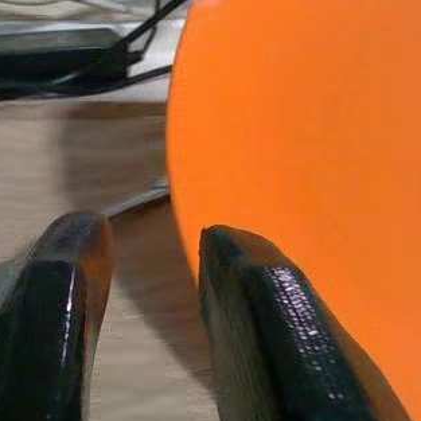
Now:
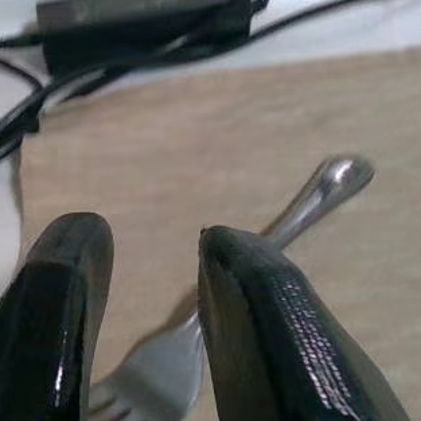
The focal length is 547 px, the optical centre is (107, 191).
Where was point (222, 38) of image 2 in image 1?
[105, 78]
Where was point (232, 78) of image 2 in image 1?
[107, 104]
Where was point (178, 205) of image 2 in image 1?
[48, 182]
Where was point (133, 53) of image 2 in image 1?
[28, 82]
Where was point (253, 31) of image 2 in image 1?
[131, 77]
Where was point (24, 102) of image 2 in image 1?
out of view
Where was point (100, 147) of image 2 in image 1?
out of view
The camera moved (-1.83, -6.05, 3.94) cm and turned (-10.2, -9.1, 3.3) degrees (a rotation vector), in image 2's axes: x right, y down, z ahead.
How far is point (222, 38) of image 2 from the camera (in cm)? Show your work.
In image 1: (105, 78)
Lens distortion: small
Corrected for the turn = (105, 78) rotated by (10.2, 9.1, -3.3) degrees = (185, -33)
Shift in y = -33 − 38 = -71 px
Pixels from centre = -33 − 191 = -224 px
Depth = (focal length × move down − pixels from centre × move ahead) ÷ shift = (547 × (-6.05) − (-224) × 3.94) ÷ (-71) = (-3309.35 − (-882.56)) ÷ (-71) = -2426.79 ÷ (-71) = 34.2 cm
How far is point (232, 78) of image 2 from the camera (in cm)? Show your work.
In image 1: (107, 104)
Lens distortion: small
Corrected for the turn = (107, 104) rotated by (10.2, 9.1, -3.3) degrees = (189, -4)
Shift in y = -4 − 78 = -82 px
Pixels from centre = -4 − 191 = -195 px
Depth = (focal length × move down − pixels from centre × move ahead) ÷ shift = (547 × (-6.05) − (-195) × 3.94) ÷ (-82) = (-3309.35 − (-768.3)) ÷ (-82) = -2541.05 ÷ (-82) = 31.0 cm
